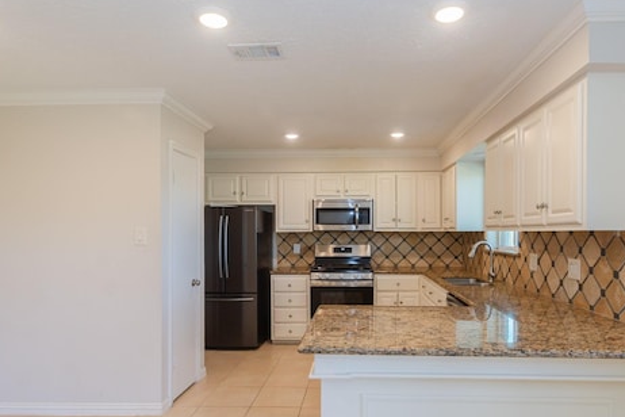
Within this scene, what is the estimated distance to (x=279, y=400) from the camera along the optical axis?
3135 millimetres

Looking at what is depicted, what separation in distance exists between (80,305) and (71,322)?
0.14m

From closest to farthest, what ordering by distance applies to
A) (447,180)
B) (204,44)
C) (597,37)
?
(597,37) < (204,44) < (447,180)

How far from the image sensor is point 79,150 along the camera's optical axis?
3.03 metres

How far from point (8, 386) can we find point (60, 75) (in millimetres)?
2207

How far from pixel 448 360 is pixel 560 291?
1308 mm

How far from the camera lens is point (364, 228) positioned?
4787mm

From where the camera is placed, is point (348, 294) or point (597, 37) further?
point (348, 294)

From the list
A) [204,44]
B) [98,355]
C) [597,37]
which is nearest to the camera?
[597,37]

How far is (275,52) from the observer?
222 cm

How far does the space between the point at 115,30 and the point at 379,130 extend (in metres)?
2.46

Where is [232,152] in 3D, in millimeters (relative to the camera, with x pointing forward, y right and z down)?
(4967, -945, -662)

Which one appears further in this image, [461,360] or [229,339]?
[229,339]

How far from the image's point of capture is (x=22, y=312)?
119 inches

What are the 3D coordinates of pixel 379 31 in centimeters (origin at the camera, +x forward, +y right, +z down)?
(196, 32, -84)

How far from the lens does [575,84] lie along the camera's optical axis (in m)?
1.87

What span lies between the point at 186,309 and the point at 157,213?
2.85 ft

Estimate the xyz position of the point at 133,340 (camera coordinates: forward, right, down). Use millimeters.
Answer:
(2953, -1259, 936)

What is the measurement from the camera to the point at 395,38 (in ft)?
6.64

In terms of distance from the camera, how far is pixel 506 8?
5.67 ft

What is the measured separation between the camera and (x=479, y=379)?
1.73 metres

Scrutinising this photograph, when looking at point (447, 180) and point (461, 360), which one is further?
point (447, 180)

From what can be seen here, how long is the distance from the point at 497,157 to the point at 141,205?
256 centimetres
